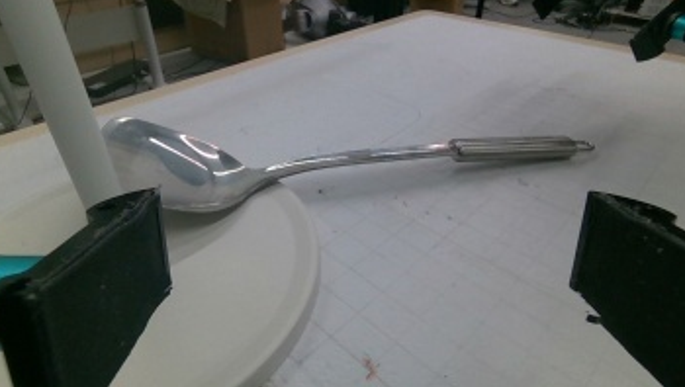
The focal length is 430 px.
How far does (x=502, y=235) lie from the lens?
268 millimetres

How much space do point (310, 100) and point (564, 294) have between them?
291 mm

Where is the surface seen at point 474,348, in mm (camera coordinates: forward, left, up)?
(203, -62, -73)

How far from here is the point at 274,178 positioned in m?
0.295

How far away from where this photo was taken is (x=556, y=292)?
23.1 centimetres

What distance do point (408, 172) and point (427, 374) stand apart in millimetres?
163

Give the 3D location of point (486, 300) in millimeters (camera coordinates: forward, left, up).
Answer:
(226, -75, -56)

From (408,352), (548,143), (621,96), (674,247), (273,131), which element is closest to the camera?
(674,247)

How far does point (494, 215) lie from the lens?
283 millimetres

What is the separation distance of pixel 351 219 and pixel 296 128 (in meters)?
0.138

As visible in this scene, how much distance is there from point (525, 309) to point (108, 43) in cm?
207.2

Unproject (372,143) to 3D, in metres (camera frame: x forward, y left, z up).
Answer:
(0.359, -0.025, 0.042)

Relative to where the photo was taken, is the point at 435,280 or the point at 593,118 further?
the point at 593,118

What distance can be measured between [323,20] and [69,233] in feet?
8.475

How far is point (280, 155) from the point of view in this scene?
13.57 inches

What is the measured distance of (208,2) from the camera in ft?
6.877

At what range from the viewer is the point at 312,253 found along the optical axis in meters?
0.239

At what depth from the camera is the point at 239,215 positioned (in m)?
0.264

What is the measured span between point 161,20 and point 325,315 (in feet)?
8.954

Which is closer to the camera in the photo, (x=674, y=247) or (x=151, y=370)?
(x=674, y=247)

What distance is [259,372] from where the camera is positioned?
0.607ft

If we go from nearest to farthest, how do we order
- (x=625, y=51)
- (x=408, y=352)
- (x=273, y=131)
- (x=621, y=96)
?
(x=408, y=352)
(x=273, y=131)
(x=621, y=96)
(x=625, y=51)

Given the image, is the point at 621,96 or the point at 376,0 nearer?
the point at 621,96
